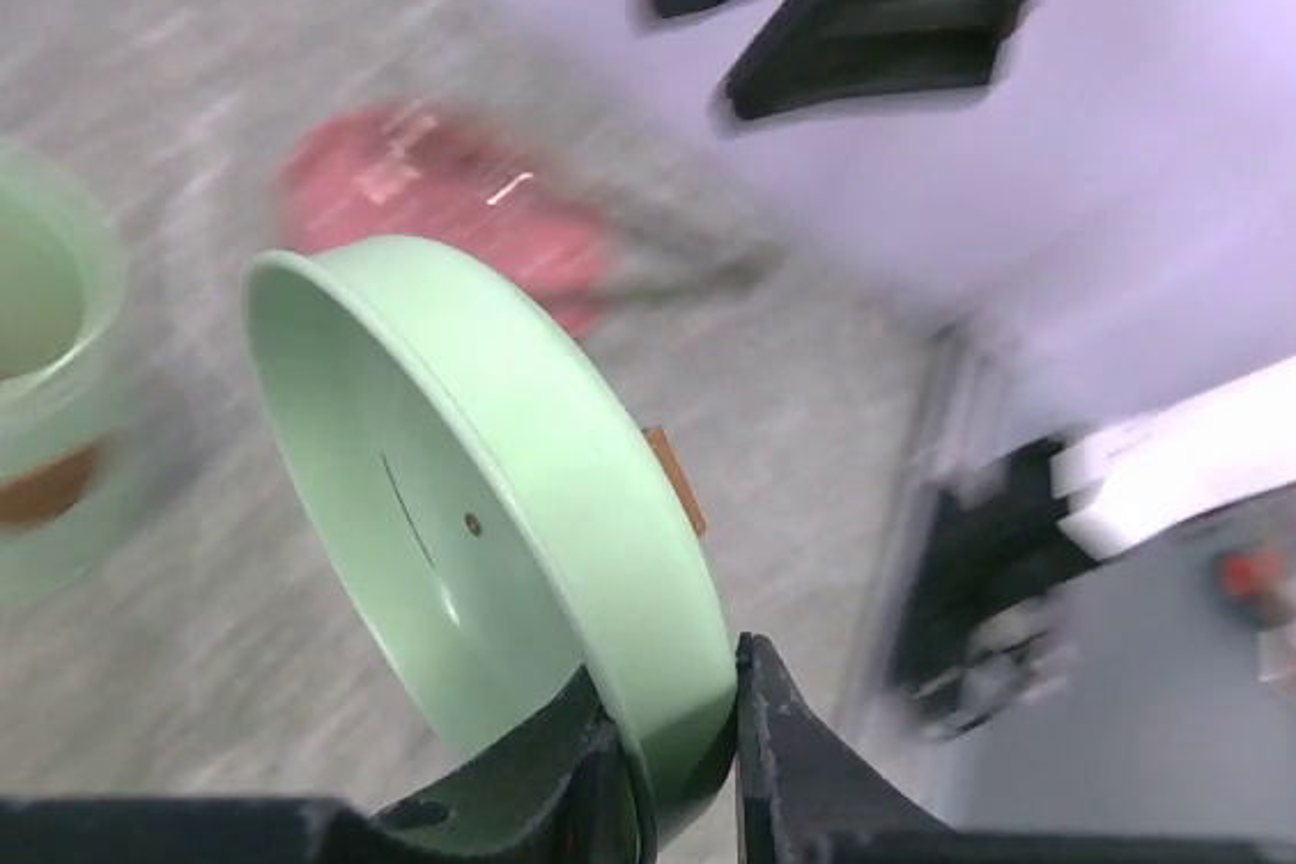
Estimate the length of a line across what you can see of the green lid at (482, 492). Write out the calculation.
Actual span: about 8.5 cm
Edge pixels: (338, 251), (682, 824)
Span in pixels = sqrt((682 - 338)^2 + (824 - 251)^2) = 668 px
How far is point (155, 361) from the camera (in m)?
0.447
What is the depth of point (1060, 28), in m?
0.621
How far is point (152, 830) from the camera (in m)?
0.033
